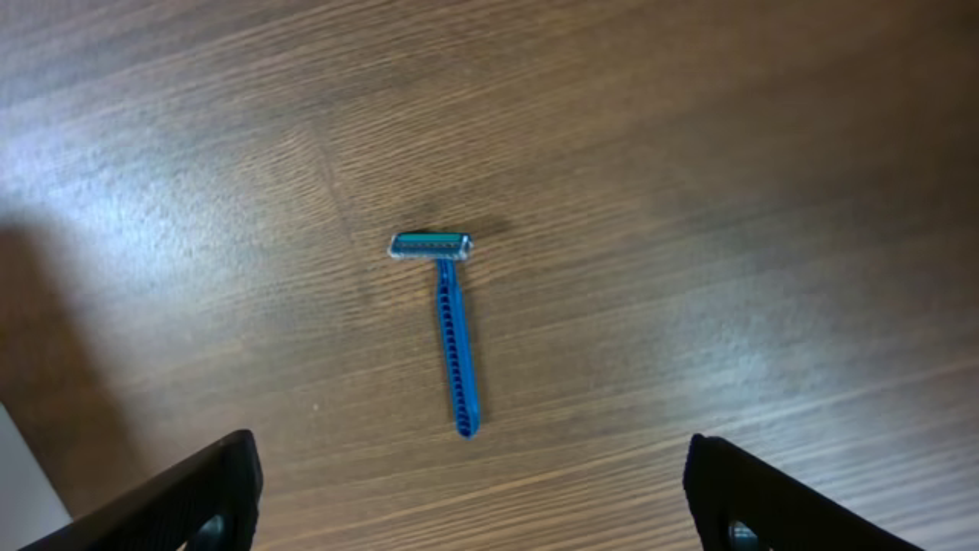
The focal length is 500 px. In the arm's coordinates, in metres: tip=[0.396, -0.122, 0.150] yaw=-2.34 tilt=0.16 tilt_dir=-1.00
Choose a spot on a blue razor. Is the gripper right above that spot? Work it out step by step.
Blue razor: pixel (447, 247)
Going straight down, the gripper lands at: (474, 256)
Offset right in the image ≈ -0.013 m
Offset up in the image ≈ 0.009 m
Image right, in the arm's axes = (cos(yaw), sin(yaw)) = (cos(-2.34), sin(-2.34)) = (-0.696, -0.718)
Image up, in the arm's axes = (-sin(yaw), cos(yaw)) = (0.718, -0.696)
Move = offset right × image right + offset up × image up = -0.013 × (-0.696, -0.718) + 0.009 × (0.718, -0.696) = (0.016, 0.003) m
Target = tip + move = (0.396, -0.122) + (0.016, 0.003) = (0.412, -0.119) m
Distance to move = √(0.016² + 0.003²) = 0.016 m
Lined up (within 0.02 m)? 0.016 < 0.02, so yes
